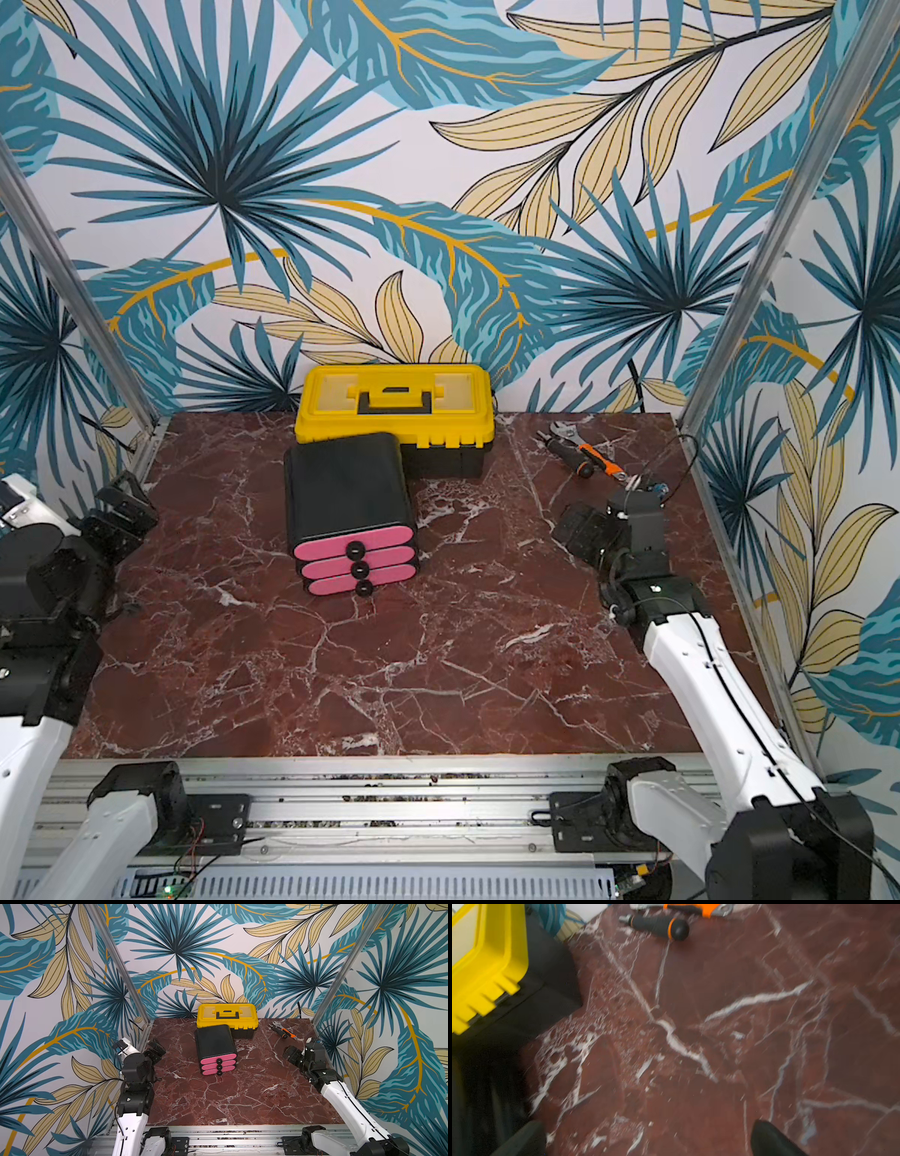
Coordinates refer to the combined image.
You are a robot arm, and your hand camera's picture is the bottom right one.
how much up/down does the arm need to go, in the tool frame, to face the orange-handled wrench near (680, 904) straight on
1. 2.7 inches up
2. 2.7 inches down
Answer: 1
Are my finger tips less than 7 inches off from the black screwdriver near (658, 925)?
1. Yes
2. No
Answer: 2
From the camera, how far is the orange-handled wrench near (680, 904)?
1. 30.3 inches
2. 63.2 inches
3. 14.5 inches
4. 131.7 inches
Answer: 3
Looking at the image, how far left or right of the fingertips is the orange-handled wrench near (680, 904)?
1. 2.1 inches left
2. 2.1 inches right
Answer: 2
